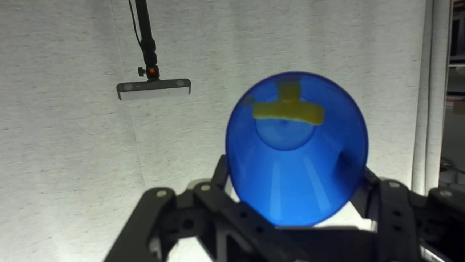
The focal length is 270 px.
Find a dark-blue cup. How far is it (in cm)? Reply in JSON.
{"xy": [290, 189], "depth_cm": 15.5}
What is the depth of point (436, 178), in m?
1.432
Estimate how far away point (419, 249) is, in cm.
7.5
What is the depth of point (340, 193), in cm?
14.0
